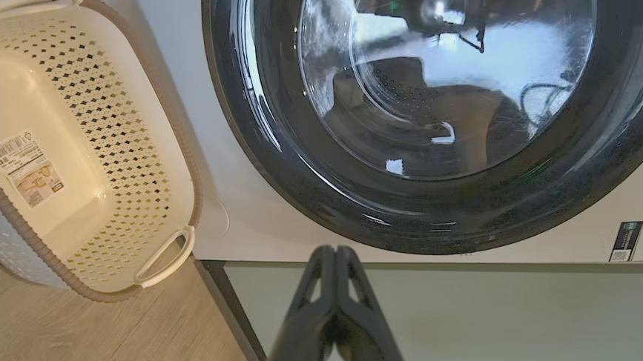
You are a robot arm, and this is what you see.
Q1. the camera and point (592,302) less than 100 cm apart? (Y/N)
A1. Y

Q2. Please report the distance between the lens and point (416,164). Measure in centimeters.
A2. 47.0 cm

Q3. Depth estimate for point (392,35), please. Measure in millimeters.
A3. 418 mm

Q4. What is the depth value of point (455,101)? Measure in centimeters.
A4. 42.9 cm

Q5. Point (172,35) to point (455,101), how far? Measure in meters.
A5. 0.356 m

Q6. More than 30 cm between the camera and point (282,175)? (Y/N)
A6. Y

